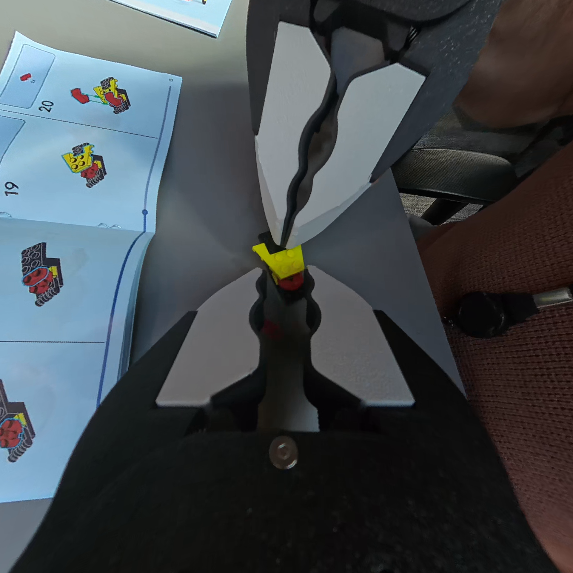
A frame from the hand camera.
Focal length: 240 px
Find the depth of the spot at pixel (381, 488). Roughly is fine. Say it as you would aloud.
two inches

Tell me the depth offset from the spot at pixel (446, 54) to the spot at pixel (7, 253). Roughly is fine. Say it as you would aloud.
one inch

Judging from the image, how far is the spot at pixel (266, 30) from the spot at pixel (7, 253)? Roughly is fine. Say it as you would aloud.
six inches

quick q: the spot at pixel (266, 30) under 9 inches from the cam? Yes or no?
yes

